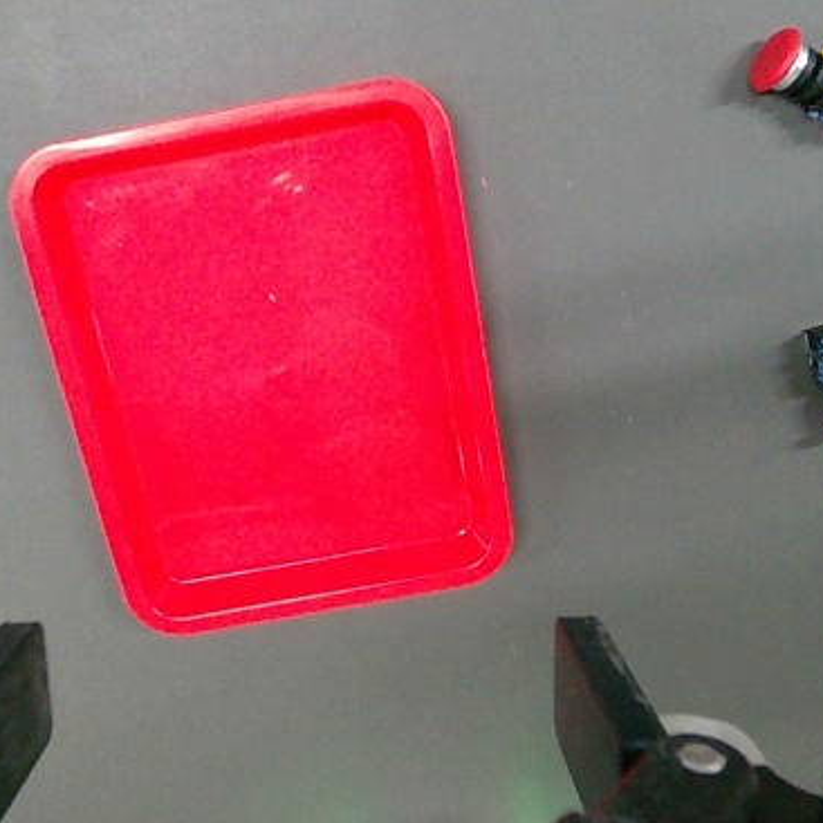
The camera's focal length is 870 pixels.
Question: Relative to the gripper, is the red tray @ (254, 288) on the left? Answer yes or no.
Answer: yes

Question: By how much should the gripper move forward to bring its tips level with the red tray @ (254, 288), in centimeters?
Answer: 39.8 cm from the fingertips.

